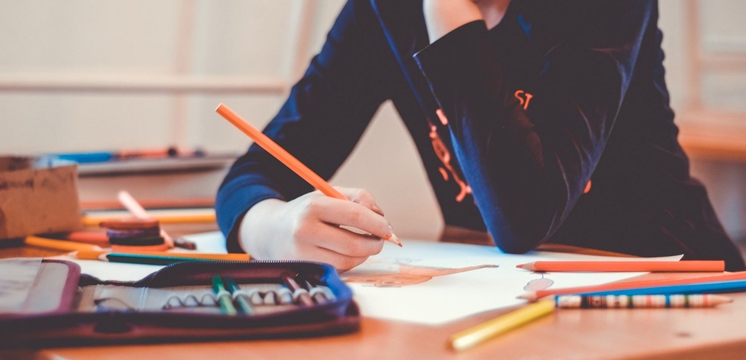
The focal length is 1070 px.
Any idea how wide the green pencil located at (145, 259) is (mm)? Roughly is fine.
8 mm

Length of the straight line joining the green pencil located at (145, 259) and the orange colored pencil located at (626, 266) (mm)? Roughly is fine.
400 mm

How much is the width of the orange colored pencil located at (626, 266) (mm)? Roughly is fine.
7 mm

What's the z-distance of the orange colored pencil located at (626, 266) from the camera (mm)? Roughly is fine.
835 mm

